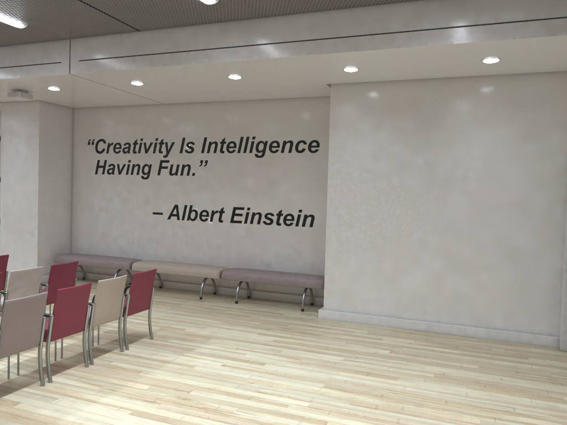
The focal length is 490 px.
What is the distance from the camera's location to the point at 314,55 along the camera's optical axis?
5814 mm

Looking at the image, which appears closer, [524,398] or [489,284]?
[524,398]

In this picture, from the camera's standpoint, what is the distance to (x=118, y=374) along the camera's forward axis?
4.90 meters

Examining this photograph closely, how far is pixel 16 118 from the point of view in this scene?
9.57 metres

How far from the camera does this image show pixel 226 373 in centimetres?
502

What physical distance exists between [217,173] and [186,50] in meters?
2.92

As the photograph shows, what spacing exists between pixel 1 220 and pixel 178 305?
4521 mm

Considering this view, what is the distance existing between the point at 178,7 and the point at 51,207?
5.69 m

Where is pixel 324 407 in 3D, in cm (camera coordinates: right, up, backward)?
(35, -169, -427)

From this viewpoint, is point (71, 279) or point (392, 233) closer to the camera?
point (71, 279)

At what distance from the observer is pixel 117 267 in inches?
359

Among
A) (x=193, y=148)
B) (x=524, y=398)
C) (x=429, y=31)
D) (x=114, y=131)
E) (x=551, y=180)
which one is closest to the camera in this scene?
(x=524, y=398)

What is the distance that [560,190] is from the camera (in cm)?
625

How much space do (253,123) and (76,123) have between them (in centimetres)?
403

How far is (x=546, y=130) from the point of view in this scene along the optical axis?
6.30m

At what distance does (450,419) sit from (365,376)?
1.09 m

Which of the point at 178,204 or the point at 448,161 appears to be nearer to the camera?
the point at 448,161

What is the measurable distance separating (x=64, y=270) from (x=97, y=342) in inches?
41.7

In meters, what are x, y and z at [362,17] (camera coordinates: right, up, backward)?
(0.90, 2.22, -5.58)

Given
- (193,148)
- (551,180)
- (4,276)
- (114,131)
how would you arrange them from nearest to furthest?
(551,180) → (4,276) → (193,148) → (114,131)

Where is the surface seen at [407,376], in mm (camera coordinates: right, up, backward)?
(1284, -1693, -5095)

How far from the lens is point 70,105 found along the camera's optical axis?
32.1ft

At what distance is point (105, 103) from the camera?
947cm
